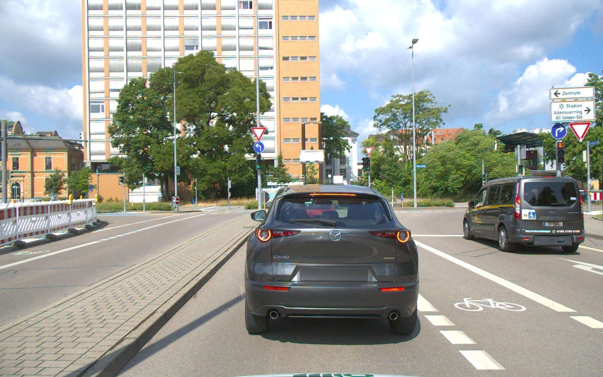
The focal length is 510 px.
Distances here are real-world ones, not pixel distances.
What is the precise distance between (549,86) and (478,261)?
1233 cm

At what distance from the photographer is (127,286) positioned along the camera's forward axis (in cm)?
724

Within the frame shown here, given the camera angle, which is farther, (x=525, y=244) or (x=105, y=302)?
(x=525, y=244)

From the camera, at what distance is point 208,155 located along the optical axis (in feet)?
219

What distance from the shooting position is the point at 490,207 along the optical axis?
13.9 meters

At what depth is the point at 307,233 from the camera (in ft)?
15.3

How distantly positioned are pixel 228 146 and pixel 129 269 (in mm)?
68563

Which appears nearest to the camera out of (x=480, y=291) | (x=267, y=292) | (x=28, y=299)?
(x=267, y=292)

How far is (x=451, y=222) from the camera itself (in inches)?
911

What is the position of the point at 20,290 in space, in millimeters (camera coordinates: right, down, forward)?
(-4478, 1563, 7952)

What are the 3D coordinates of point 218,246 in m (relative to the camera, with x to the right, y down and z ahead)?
(-2.10, 1.39, 12.09)

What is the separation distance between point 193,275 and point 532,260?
7.25 metres

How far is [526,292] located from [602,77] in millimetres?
66997

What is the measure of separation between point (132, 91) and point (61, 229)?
165 ft

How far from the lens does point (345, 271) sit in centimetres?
475

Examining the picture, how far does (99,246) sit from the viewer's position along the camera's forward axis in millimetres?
14208

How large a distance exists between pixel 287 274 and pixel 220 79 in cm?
6439

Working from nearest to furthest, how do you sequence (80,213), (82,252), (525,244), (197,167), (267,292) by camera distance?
1. (267,292)
2. (525,244)
3. (82,252)
4. (80,213)
5. (197,167)

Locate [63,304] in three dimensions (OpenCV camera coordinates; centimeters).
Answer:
(-289, 135, 604)

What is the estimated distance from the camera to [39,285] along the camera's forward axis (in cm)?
838

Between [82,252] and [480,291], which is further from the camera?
[82,252]

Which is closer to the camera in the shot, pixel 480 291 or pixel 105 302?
pixel 105 302

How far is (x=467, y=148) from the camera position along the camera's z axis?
187 feet
